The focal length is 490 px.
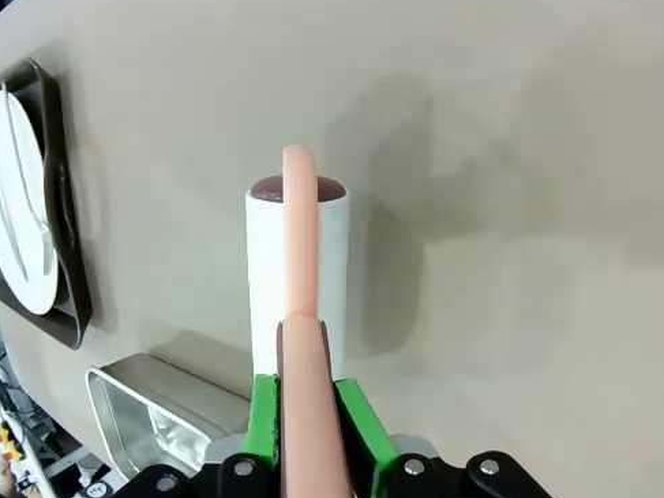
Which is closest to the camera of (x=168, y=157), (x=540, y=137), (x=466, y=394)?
(x=540, y=137)

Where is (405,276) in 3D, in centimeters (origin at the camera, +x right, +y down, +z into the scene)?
(3.6, 1.3, 23.7)

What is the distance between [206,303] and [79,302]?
178 millimetres

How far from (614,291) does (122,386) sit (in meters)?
0.32

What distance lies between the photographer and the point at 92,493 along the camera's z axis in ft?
2.28

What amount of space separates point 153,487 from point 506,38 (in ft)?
0.64

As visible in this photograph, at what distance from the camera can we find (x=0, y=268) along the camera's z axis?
56.2 cm

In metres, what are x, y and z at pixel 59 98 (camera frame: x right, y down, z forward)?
(-0.243, -0.138, 0.383)

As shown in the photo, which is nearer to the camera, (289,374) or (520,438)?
(289,374)

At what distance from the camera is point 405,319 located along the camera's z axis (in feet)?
0.80

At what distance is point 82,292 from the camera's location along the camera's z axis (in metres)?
0.43

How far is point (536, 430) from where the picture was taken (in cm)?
21.7

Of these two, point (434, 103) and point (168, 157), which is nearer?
point (434, 103)

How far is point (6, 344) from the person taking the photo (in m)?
0.76

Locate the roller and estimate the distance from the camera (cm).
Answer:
[299, 258], 17.3 cm

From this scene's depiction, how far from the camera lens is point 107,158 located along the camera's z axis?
363 millimetres

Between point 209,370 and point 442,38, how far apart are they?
0.926 ft

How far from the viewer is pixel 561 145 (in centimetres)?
17.8
